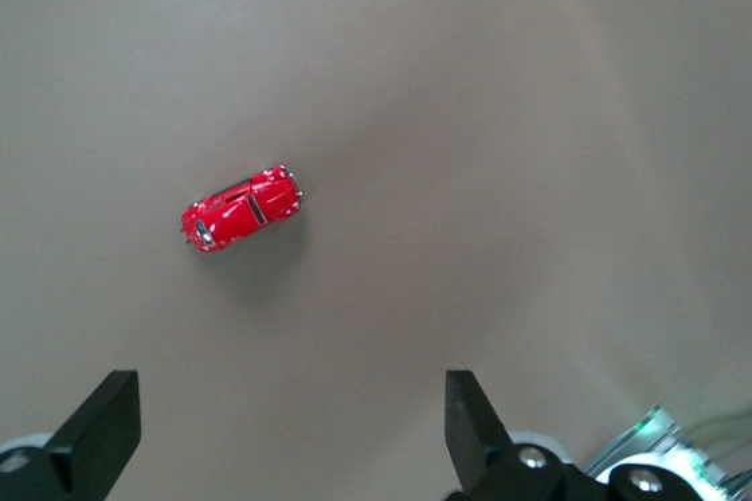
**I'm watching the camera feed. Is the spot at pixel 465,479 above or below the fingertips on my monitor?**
Below.

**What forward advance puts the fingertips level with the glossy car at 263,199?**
Roughly 0.299 m.

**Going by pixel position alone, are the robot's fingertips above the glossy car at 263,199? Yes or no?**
No.

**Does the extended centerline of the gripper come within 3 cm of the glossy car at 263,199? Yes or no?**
no

